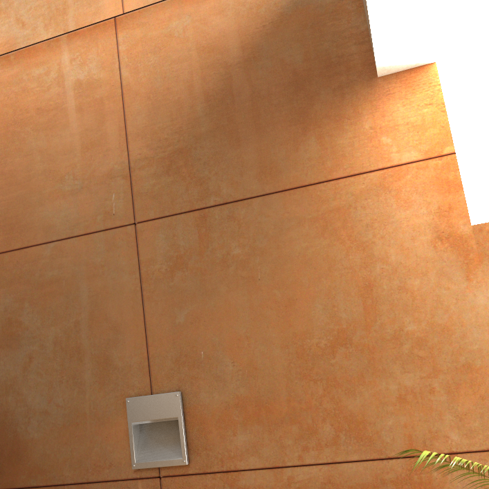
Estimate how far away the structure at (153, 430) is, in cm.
230.7
